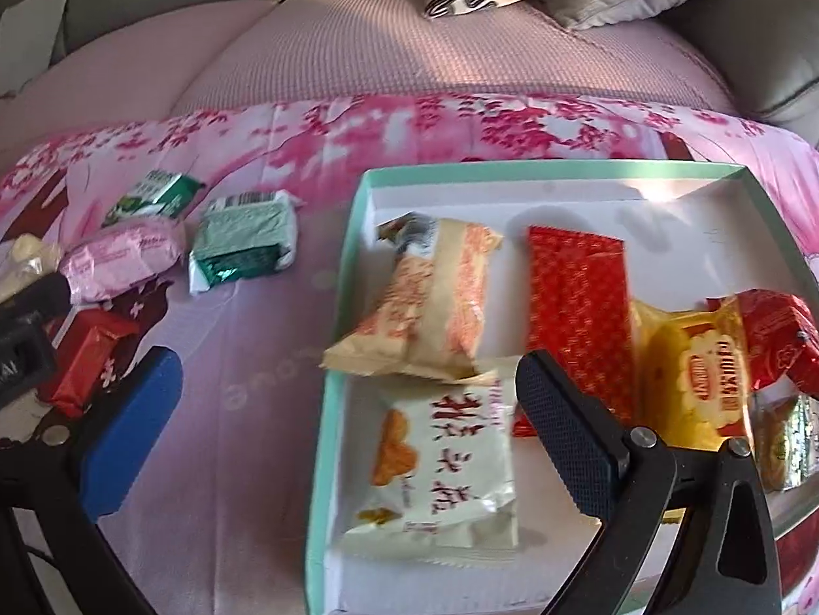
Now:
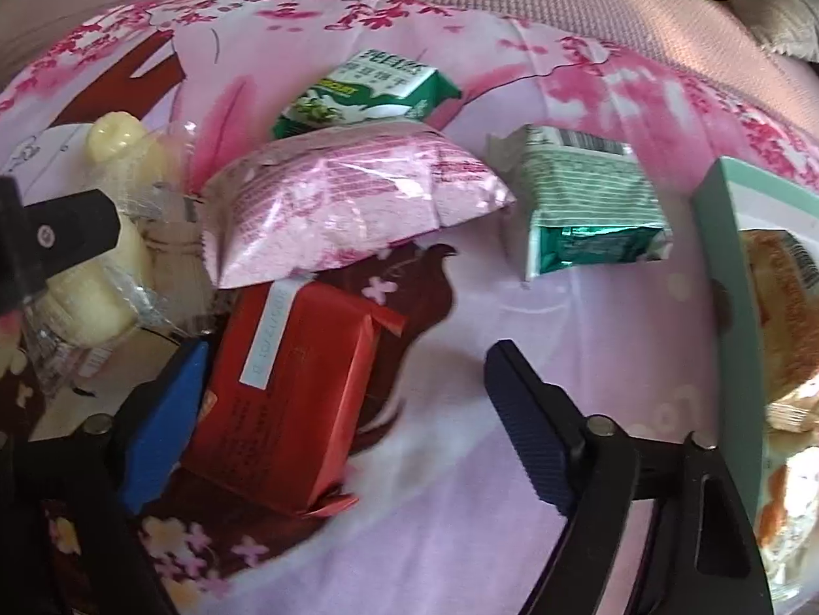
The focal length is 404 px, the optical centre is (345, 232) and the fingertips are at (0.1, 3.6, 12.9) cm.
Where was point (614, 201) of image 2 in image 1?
[241, 235]
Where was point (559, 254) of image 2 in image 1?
[217, 274]
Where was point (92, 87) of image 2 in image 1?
[22, 214]
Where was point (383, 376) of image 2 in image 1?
[128, 353]
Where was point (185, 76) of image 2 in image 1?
[68, 203]
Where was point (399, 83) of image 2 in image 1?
[155, 191]
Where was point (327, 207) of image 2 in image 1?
[93, 268]
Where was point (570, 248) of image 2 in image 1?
[216, 269]
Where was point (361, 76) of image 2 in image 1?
[140, 191]
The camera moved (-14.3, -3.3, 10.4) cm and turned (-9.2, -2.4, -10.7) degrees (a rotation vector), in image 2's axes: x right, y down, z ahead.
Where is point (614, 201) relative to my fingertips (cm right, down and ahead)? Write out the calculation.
Same point in image 1: (241, 235)
Lens distortion: too large to triangulate
Depth ≈ 12.2 cm
Right of the camera ≈ 9.7 cm
Down from the camera ≈ -1.1 cm
From the fingertips = (right, down, depth) - fingertips = (9.7, -1.1, 12.2) - (0.1, 3.6, 12.9) = (9.6, -4.7, -0.7) cm
Is that point where the fingertips would close? no
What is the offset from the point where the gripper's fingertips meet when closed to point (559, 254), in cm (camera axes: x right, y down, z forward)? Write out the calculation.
Same point in image 1: (217, 274)
Lens distortion: too large to triangulate
Depth ≈ 12.8 cm
Right of the camera ≈ 7.6 cm
Down from the camera ≈ 0.8 cm
From the fingertips = (right, down, depth) - fingertips = (7.6, 0.8, 12.8) - (0.1, 3.6, 12.9) = (7.5, -2.8, -0.1) cm
Is that point where the fingertips would close? no
